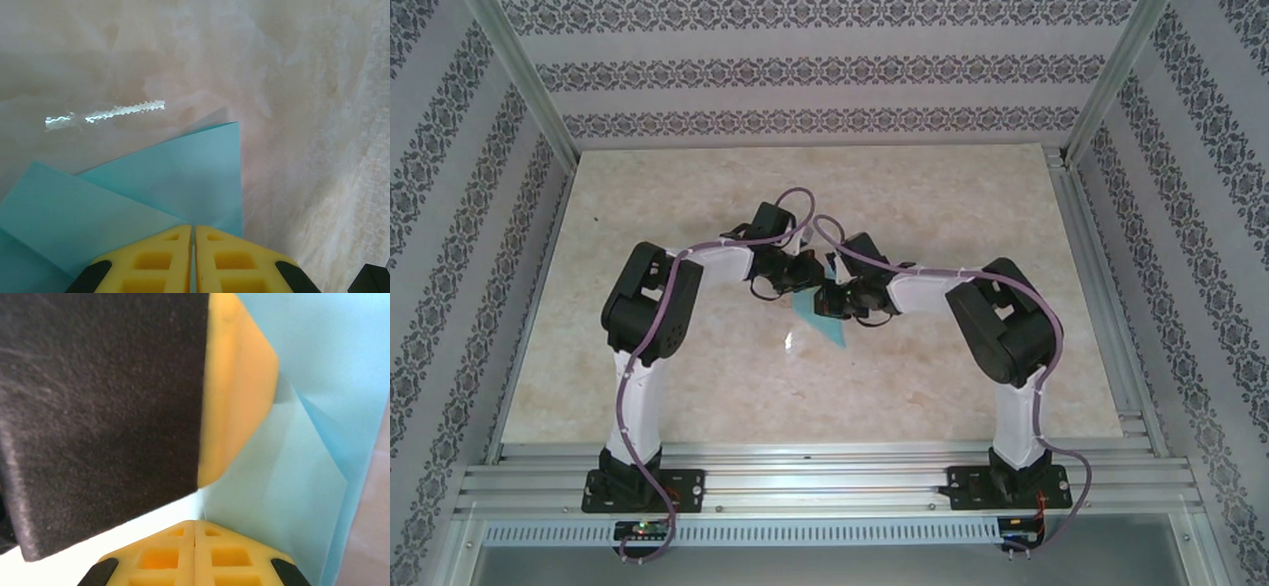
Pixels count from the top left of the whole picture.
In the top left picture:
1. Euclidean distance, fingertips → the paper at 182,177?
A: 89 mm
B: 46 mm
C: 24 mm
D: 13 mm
C
